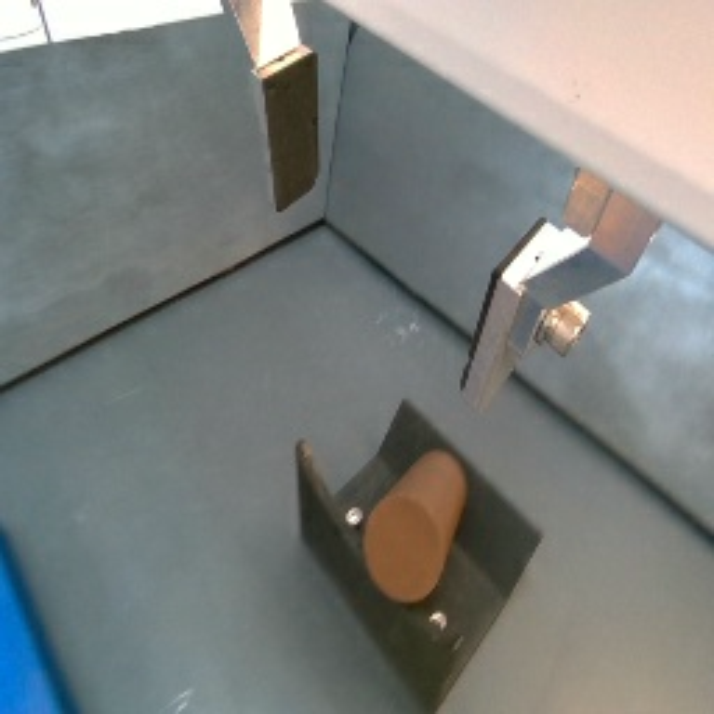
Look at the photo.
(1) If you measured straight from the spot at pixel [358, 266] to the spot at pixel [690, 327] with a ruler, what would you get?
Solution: 315 mm
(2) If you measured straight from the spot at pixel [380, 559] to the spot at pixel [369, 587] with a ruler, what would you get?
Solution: 35 mm
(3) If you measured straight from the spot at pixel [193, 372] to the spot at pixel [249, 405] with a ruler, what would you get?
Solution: 64 mm
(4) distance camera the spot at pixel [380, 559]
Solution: 220 mm
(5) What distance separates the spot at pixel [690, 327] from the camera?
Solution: 340 mm
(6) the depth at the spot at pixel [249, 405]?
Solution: 379 mm
